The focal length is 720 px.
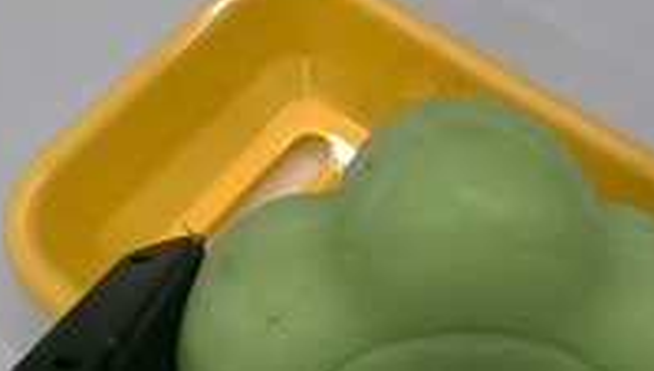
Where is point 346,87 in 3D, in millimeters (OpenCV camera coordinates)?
(5, -23, 172)

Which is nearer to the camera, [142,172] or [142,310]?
[142,310]

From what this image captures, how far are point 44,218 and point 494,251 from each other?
4.19 inches

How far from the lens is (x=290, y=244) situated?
0.071m

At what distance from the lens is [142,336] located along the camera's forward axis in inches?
2.88

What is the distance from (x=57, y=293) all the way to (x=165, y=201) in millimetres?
38

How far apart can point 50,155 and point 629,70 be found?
5.43 inches

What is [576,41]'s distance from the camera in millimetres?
188

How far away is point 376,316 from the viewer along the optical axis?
0.213ft

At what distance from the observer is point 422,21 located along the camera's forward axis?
15.3cm

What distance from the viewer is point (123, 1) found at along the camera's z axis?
217 millimetres

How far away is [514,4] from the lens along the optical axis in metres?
0.196

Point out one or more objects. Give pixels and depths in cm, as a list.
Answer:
- green flower-shaped soap [461,359]: 6.4 cm
- yellow soap dish [165,142]: 16.2 cm

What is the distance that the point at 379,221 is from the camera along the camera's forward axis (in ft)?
0.214

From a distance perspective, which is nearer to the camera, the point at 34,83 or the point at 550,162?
the point at 550,162

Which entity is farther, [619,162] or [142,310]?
[619,162]

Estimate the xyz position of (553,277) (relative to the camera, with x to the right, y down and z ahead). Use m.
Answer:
(0.021, 0.008, 0.063)
